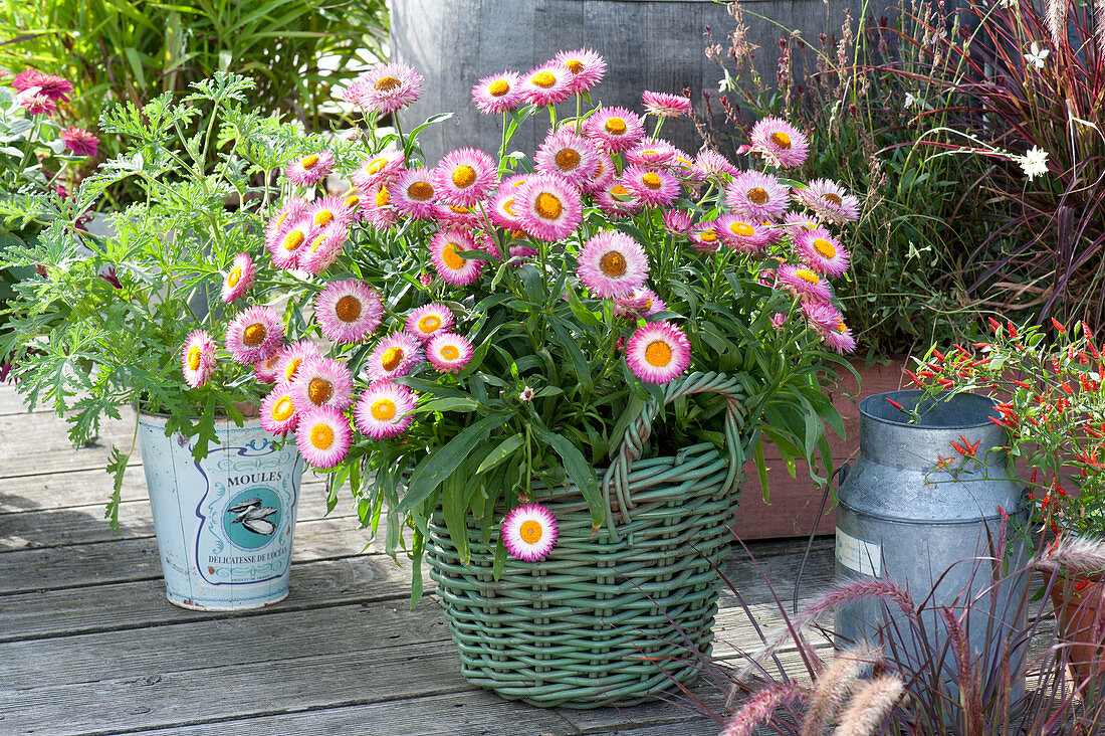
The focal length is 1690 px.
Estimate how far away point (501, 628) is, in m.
1.431
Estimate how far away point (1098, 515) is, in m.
1.414
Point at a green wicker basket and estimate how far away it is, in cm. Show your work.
Position in the image: (605, 579)
Opposite edges: (482, 685), (747, 439)
Size in the image = sqrt((747 - 482)**2 + (685 - 439)**2) = 362 px
Real size ~ 30.4 cm
Depth = focal length * real size / size in the image = 1690 * 30.4 / 362 = 141.9 cm
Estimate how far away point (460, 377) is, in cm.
135.3
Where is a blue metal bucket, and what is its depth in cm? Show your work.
Position in the image: (222, 514)
Opposite edges: (165, 416), (244, 608)
Size in the image = sqrt((244 - 165)**2 + (608 - 416)**2) = 208 px
Real size ~ 20.0 cm
Depth = focal length * real size / size in the image = 1690 * 20.0 / 208 = 162.5 cm
